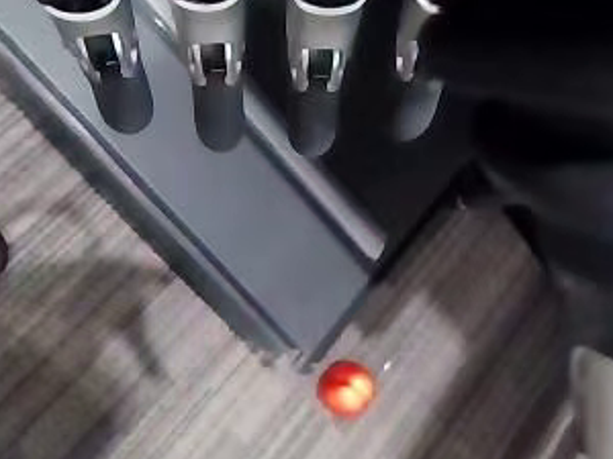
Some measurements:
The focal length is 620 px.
Estimate the camera's range to the point at column 103, row 400.
Answer:
570 millimeters
Ranking the point at column 295, row 276 and the point at column 489, row 256 by distance from the camera, which comes out farther?
Answer:
The point at column 489, row 256
Find the depth of the point at column 567, row 258.
Answer:
75 millimeters
the depth at the point at column 105, row 160?
Answer:
472 millimeters
